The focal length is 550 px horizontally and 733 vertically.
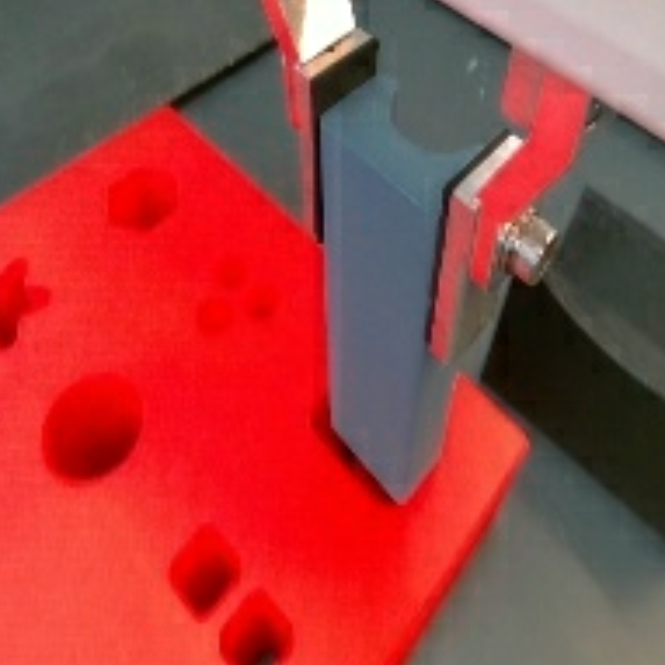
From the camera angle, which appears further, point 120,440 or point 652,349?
point 652,349

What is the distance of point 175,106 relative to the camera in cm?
38.1

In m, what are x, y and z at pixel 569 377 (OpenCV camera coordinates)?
(0.106, 0.015, 0.239)

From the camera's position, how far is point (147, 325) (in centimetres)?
22.6

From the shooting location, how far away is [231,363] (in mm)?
218

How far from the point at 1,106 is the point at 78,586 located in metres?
0.237

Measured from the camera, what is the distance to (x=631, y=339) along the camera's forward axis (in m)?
0.288

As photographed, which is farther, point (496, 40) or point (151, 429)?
point (496, 40)

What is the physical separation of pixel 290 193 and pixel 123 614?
0.225 meters

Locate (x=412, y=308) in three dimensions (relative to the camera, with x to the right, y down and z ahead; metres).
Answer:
(0.019, -0.004, 0.130)

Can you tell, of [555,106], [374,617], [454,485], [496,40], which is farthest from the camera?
[496,40]

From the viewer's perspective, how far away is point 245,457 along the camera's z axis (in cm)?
19.7

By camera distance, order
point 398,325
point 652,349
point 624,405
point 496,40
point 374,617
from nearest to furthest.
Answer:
point 398,325, point 374,617, point 624,405, point 652,349, point 496,40

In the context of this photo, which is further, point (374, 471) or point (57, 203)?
point (57, 203)

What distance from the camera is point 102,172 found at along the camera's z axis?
272 mm

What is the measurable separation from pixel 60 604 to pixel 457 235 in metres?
0.147

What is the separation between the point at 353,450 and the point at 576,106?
12.1 centimetres

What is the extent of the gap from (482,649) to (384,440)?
95mm

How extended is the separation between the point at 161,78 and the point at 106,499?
0.251 m

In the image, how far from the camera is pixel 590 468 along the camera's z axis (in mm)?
254

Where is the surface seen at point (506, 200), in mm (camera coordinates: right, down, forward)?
(33, -19, 102)

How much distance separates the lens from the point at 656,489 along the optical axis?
0.231m

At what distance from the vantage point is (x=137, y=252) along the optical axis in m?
0.246
